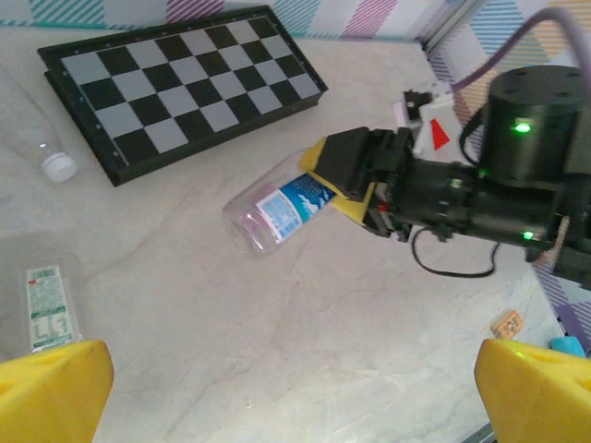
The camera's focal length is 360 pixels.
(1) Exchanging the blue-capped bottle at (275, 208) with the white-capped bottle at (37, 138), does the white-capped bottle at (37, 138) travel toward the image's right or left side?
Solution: right
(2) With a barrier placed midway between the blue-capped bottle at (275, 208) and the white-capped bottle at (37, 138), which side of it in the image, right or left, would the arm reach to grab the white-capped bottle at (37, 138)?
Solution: left
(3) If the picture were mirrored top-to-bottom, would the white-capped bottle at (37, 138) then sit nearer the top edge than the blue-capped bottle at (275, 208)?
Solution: no
